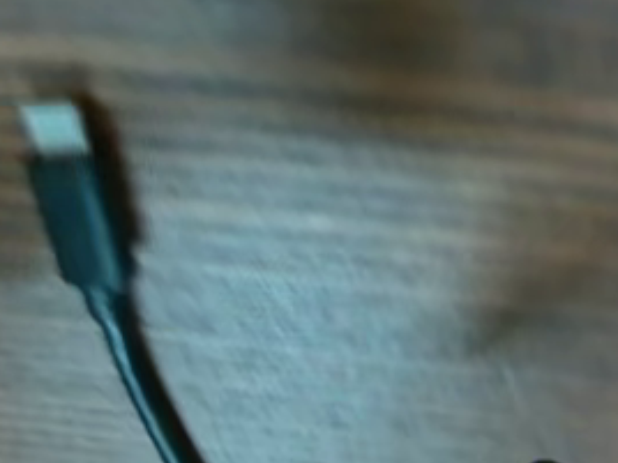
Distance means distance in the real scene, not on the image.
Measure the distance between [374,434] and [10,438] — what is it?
0.06m

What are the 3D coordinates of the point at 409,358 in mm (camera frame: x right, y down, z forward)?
(15, 19, 117)

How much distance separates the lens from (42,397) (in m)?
0.12

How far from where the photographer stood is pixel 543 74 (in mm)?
96

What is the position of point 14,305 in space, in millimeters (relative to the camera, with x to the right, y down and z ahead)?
(-46, 12, 113)

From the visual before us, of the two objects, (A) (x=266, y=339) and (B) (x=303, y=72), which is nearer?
(B) (x=303, y=72)

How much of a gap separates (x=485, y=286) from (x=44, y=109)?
0.07 m

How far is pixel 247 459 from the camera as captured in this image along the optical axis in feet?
0.42

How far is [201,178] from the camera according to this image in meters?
0.10

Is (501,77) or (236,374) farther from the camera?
(236,374)

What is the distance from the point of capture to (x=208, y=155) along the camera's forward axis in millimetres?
101

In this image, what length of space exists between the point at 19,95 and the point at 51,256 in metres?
0.03

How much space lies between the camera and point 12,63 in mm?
94

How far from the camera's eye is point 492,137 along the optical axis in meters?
0.10

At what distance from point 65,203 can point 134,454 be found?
0.170 ft

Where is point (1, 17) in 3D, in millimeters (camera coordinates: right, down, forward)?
(-40, -28, 92)

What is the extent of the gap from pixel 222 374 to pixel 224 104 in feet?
0.15

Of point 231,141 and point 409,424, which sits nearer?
point 231,141

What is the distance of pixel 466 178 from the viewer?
0.338 feet

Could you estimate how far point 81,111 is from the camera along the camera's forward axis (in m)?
0.10

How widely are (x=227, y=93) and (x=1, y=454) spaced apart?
0.08 meters
